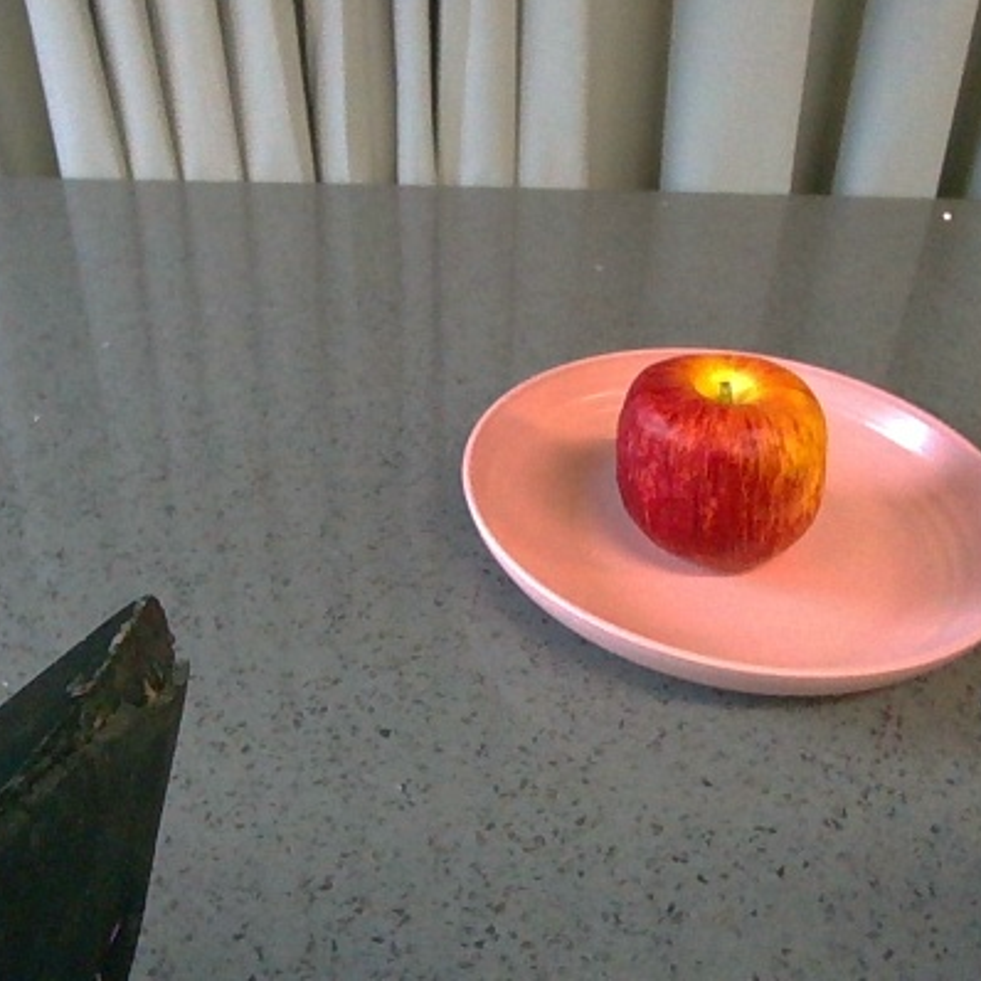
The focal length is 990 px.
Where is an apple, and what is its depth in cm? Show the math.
Pixel: (718, 427)
Edge pixels: (722, 353), (722, 570)
Apparent size = 570 - 353 = 217 px
Real size ~ 7.3 cm
Distance = focal length * real size / apparent size = 990 * 7.3 / 217 = 33.3 cm
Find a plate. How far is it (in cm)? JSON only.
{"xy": [905, 573], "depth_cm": 33.8}
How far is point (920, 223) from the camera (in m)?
0.68
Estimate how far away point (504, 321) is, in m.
0.53
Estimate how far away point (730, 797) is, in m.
0.26
